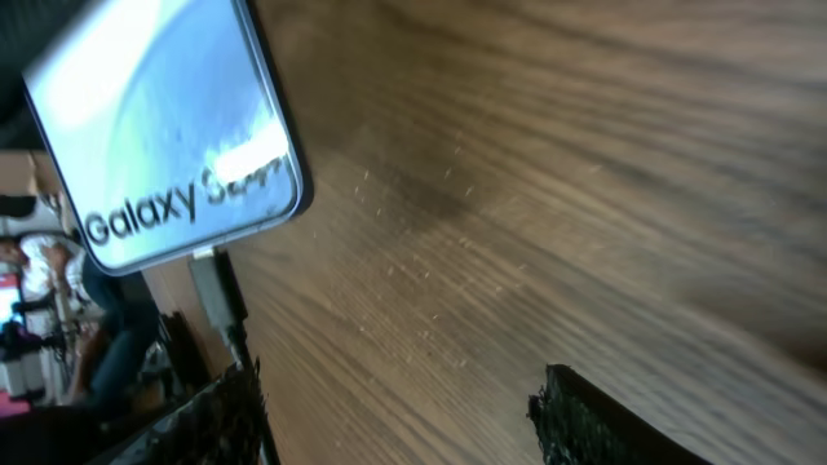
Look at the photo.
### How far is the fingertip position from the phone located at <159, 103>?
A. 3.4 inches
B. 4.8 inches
A. 3.4 inches

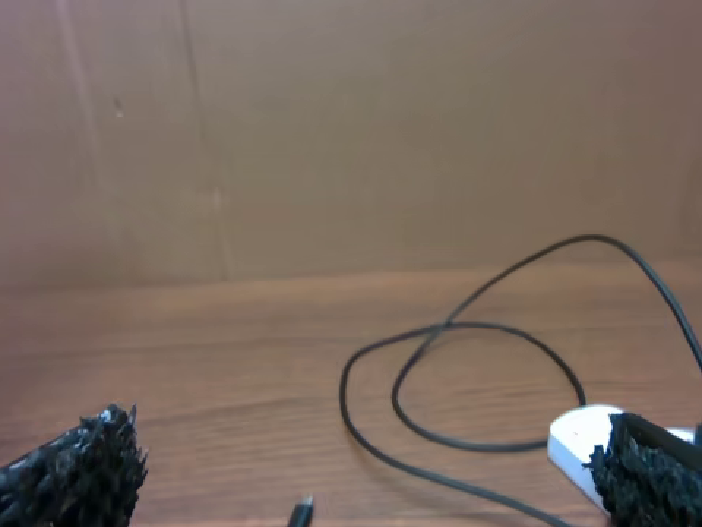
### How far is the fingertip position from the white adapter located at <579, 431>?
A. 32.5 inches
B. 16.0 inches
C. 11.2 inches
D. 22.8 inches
C. 11.2 inches

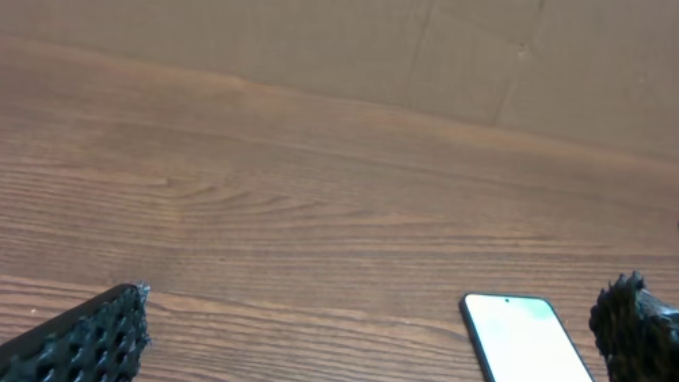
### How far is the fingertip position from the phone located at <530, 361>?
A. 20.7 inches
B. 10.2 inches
B. 10.2 inches

